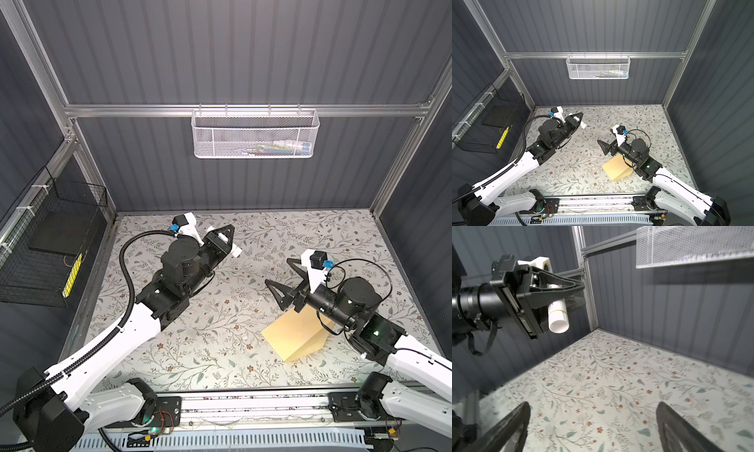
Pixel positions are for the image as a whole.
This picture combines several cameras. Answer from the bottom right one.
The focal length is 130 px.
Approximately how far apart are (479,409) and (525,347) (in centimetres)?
29.9

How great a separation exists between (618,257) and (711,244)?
389 millimetres

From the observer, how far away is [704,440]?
0.067 metres

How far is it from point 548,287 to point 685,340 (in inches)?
23.27

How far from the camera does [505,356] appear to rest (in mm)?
603

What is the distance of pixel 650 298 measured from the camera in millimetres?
602

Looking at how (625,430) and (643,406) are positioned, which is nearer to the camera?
(625,430)

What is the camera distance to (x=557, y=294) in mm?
160

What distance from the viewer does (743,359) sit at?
0.472 metres

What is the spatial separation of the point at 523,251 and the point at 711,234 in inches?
26.81

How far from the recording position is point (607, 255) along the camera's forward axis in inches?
26.00

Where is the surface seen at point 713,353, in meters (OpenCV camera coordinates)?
(0.424, 0.052, 0.526)

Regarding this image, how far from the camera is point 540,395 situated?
0.488 meters

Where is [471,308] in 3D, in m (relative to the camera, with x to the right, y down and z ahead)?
(-0.161, -0.034, 0.142)

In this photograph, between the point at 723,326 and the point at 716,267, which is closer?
the point at 716,267

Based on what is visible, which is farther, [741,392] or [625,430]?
[741,392]

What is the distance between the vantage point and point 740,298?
16.19 inches
